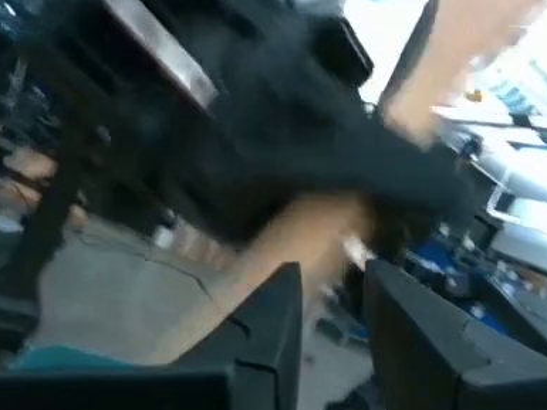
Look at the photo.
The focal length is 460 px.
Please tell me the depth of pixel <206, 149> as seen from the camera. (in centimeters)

14.7 cm

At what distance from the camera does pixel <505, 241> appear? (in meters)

5.769 m

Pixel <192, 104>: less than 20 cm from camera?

yes

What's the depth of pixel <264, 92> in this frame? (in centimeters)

14.7 cm

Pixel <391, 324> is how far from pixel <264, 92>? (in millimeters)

90 mm

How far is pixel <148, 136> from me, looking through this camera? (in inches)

5.6 in

